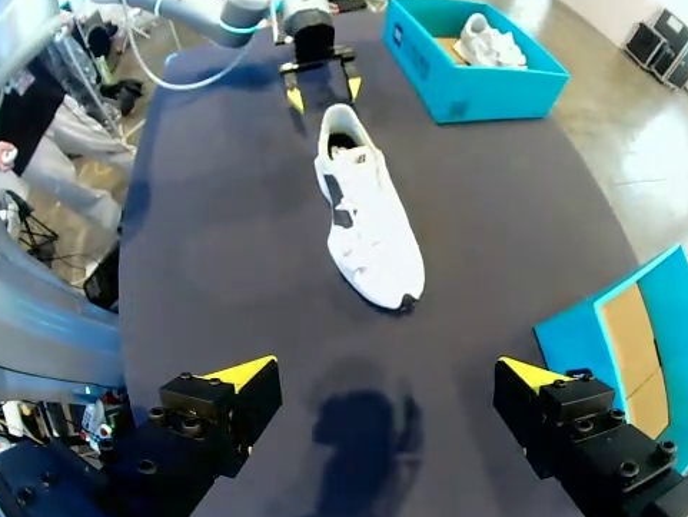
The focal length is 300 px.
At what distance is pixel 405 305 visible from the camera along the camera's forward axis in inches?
14.23

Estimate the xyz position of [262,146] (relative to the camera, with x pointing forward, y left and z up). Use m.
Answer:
(0.515, 0.155, 0.202)

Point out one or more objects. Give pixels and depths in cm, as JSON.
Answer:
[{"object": "sneaker", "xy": [369, 214], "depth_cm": 35.9}]

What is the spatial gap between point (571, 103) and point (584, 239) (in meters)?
2.256

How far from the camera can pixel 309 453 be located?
0.335 m

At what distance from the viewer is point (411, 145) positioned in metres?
0.504

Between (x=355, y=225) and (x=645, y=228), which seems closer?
(x=355, y=225)

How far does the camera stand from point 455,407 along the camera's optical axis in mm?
347

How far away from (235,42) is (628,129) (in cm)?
312.4

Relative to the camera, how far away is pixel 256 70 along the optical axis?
61.5cm

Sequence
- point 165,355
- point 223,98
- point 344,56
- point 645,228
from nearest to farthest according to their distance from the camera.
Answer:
point 165,355 < point 344,56 < point 223,98 < point 645,228

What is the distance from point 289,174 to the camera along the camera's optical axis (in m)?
0.489

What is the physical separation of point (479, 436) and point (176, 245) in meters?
0.545

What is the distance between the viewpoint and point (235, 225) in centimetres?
45.8

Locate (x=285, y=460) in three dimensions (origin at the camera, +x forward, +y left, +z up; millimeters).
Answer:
(332, 88, -267)

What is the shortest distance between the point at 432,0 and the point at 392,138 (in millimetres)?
460

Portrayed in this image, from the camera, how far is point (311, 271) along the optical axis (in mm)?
426

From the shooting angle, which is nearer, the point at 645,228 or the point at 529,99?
the point at 529,99
